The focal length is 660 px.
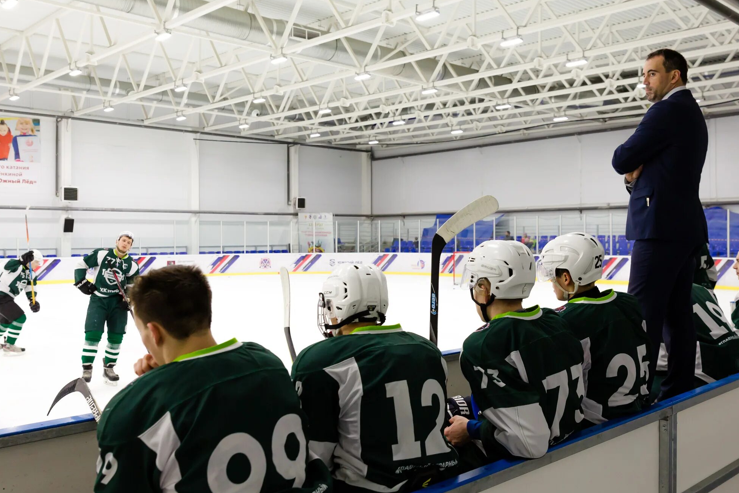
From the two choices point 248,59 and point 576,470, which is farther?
point 248,59

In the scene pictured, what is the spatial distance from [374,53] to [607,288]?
44.9 feet

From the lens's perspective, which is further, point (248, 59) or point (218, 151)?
point (218, 151)

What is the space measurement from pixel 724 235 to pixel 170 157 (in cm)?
1818

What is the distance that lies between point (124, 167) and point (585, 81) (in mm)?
14941

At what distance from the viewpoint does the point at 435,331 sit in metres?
3.16

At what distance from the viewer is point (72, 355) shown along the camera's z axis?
803cm

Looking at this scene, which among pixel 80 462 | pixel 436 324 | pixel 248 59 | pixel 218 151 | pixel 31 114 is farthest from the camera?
pixel 218 151

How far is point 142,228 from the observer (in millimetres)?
22672

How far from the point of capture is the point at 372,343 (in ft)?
5.97

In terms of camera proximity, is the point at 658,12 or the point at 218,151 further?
the point at 218,151

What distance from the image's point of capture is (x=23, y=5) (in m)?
13.5

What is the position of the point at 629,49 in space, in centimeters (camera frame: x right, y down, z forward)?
(571, -433, 1441)

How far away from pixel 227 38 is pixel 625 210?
15.1 metres

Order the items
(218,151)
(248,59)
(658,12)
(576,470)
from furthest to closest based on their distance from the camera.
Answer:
(218,151) → (248,59) → (658,12) → (576,470)

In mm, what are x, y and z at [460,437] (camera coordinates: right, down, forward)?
(314, 660, 2267)

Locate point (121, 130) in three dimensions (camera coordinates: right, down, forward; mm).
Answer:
(-8270, -3865, 22341)

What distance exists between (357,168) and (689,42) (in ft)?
52.6

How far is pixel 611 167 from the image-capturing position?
22.3 m

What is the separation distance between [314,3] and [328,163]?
15192 mm

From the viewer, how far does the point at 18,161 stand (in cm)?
2037

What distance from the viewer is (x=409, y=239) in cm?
2733

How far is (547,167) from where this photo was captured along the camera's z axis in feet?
77.7
